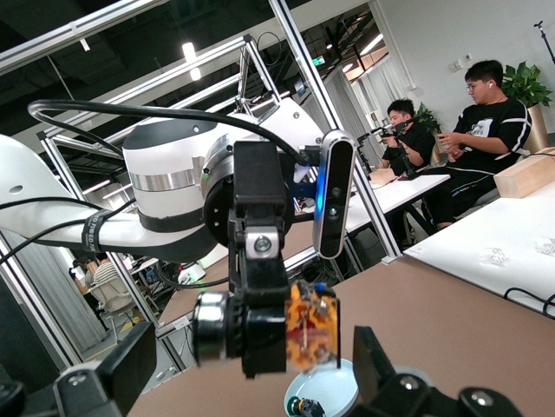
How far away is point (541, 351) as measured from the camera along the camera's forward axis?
0.601 meters

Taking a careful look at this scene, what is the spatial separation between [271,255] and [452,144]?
8.401 feet

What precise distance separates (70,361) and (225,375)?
534 millimetres

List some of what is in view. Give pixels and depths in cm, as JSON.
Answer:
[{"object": "switch", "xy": [310, 334], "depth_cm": 18.6}]

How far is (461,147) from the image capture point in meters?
2.469

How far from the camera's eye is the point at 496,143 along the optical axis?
2.295 m

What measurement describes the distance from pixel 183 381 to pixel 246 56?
159.1 centimetres

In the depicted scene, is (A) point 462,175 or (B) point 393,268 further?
(A) point 462,175

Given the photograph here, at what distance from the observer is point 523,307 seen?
2.355ft

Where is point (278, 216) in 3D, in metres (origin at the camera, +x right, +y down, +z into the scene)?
(-0.001, 0.005, 0.229)

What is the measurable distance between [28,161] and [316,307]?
16.47 inches

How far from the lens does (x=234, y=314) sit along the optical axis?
0.190 metres

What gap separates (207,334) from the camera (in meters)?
0.187

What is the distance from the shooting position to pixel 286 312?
0.187m

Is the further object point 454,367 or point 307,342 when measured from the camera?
point 454,367

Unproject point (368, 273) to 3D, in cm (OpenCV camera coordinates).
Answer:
(33.1, 23.5, 124.4)

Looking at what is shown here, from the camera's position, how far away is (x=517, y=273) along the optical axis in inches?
32.88

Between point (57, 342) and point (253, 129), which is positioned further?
point (57, 342)
